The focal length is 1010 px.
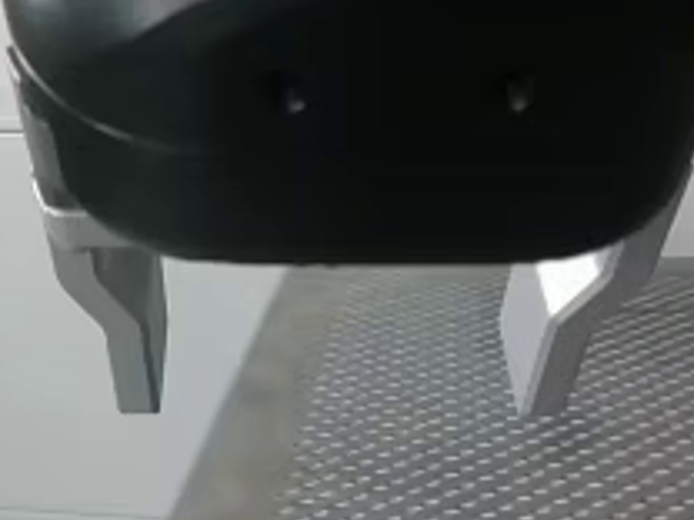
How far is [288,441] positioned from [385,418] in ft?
0.231

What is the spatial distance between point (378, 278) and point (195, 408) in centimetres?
82.5

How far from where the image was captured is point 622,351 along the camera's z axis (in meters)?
0.775

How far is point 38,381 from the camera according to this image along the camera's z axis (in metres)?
1.660

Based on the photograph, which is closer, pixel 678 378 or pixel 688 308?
pixel 678 378

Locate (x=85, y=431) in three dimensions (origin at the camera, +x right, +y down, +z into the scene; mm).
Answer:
(-448, 293, 1690)

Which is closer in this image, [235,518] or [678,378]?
[235,518]

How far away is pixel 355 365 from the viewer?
0.740 metres

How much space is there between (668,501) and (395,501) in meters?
0.151

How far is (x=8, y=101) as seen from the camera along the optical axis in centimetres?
164.5

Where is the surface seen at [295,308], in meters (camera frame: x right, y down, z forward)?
(-0.043, 0.041, 0.853)

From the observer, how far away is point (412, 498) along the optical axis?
0.568 m

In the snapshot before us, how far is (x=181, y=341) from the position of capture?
1.621 meters

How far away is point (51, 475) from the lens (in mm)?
1723

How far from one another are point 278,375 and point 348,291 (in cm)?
18.5

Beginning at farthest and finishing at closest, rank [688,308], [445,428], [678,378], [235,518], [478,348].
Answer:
[688,308] > [478,348] > [678,378] > [445,428] > [235,518]

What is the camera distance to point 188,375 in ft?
5.387

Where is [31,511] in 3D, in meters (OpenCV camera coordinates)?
(-0.561, 0.448, 1.743)

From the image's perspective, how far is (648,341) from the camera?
0.789 m

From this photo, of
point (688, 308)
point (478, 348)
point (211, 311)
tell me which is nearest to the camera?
point (478, 348)

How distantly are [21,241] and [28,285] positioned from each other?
0.241 ft

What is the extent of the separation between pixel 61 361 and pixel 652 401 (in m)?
1.170

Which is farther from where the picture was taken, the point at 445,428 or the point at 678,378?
the point at 678,378
